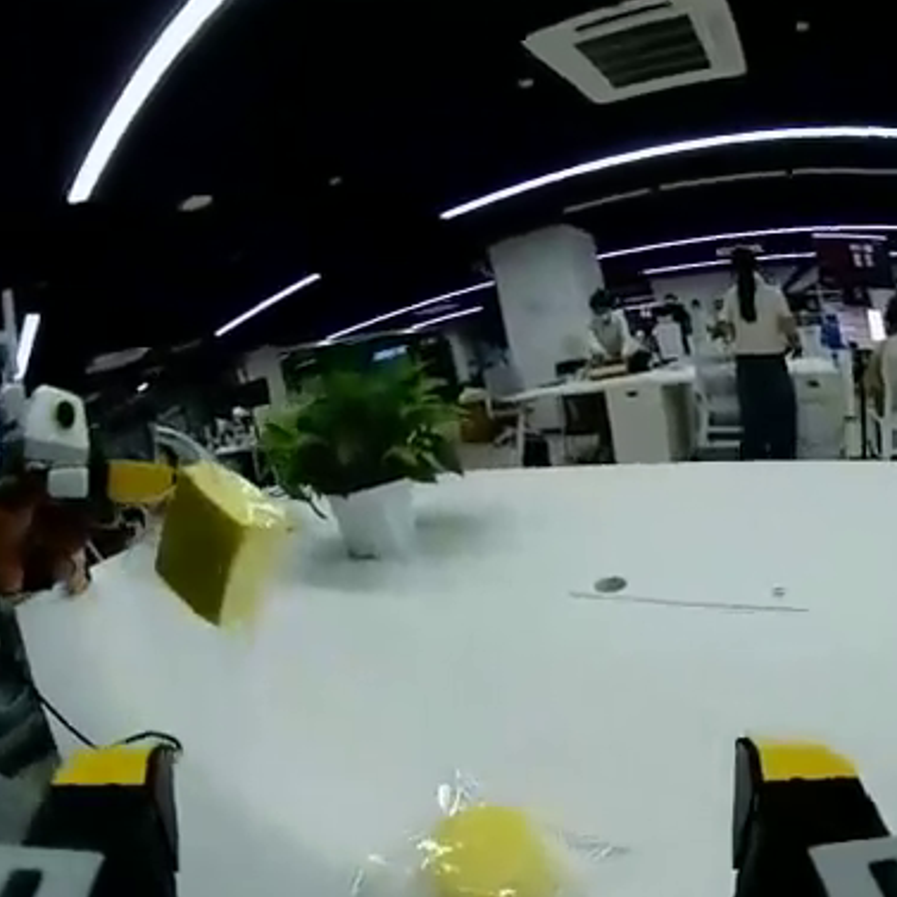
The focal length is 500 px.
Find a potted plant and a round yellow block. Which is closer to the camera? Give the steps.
Potted plant: pixel (367, 429), depth ≈ 80.5 cm
Round yellow block: pixel (493, 874), depth ≈ 23.0 cm
Compare the depths: 23.0 < 80.5
Closer: round yellow block
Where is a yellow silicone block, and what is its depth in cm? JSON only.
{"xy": [224, 529], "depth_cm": 27.0}
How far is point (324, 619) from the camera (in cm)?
68.9
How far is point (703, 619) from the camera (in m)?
0.48
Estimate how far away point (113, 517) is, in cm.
31.3
